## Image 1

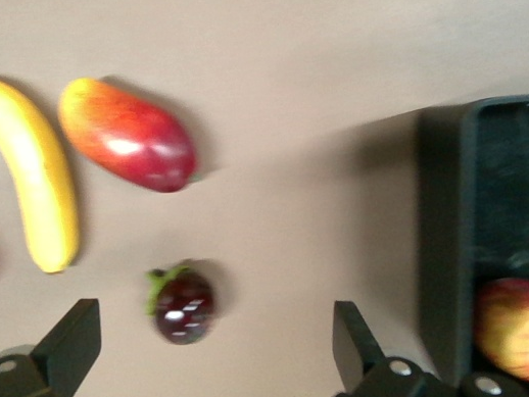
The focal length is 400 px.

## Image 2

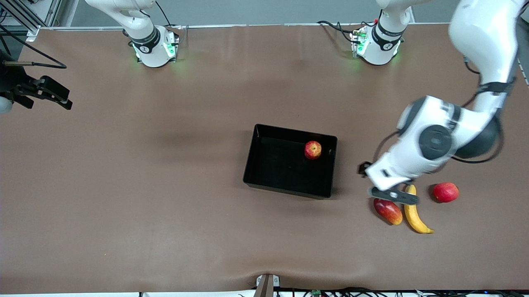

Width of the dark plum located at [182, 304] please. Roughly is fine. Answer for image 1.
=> Looks like 6 cm.
